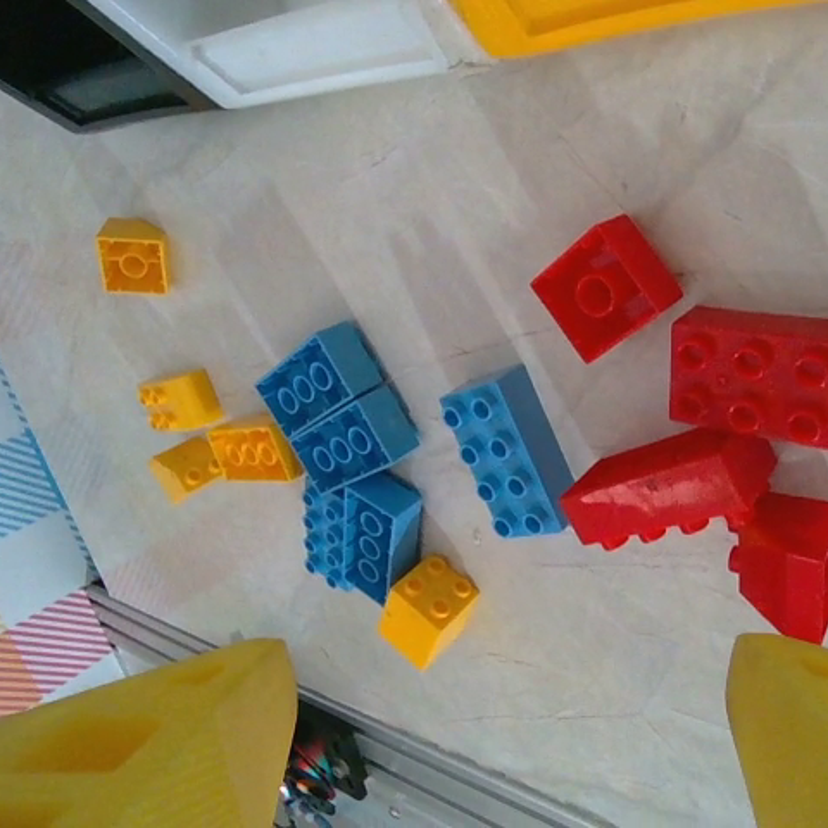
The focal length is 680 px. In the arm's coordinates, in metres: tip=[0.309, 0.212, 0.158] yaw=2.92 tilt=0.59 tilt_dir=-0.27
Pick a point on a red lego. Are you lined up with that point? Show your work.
Red lego: pixel (611, 283)
Spot straight below the gripper: (758, 382)
Error right in the picture ≈ -0.045 m
Error up in the picture ≈ 0.023 m
Picture right, in the arm's axes = (cos(yaw), sin(yaw)) = (cos(2.92), sin(2.92)) = (-0.976, 0.220)
Picture up, in the arm's axes = (-sin(yaw), cos(yaw)) = (-0.220, -0.976)
Move = error right × picture right + error up × picture up = -0.045 × (-0.976, 0.220) + 0.023 × (-0.220, -0.976) = (0.039, -0.032) m
Goal = tip + move = (0.309, 0.212) + (0.039, -0.032) = (0.348, 0.180) m
Length of the move = √(0.039² + (-0.032)²) = 0.050 m
Lined up (within 0.02 m)? 0.050 ≥ 0.02, so no
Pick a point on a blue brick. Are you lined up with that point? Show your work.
Blue brick: pixel (495, 418)
Spot straight below the gripper: (758, 382)
Error right in the picture ≈ -0.091 m
Error up in the picture ≈ -0.035 m
Picture right, in the arm's axes = (cos(yaw), sin(yaw)) = (cos(2.92), sin(2.92)) = (-0.976, 0.220)
Picture up, in the arm's axes = (-sin(yaw), cos(yaw)) = (-0.220, -0.976)
Move = error right × picture right + error up × picture up = -0.091 × (-0.976, 0.220) + (-0.035) × (-0.220, -0.976) = (0.097, 0.014) m
Goal = tip + move = (0.309, 0.212) + (0.097, 0.014) = (0.406, 0.226) m
Length of the move = √(0.097² + 0.014²) = 0.098 m
Lined up (within 0.02 m)? 0.098 ≥ 0.02, so no
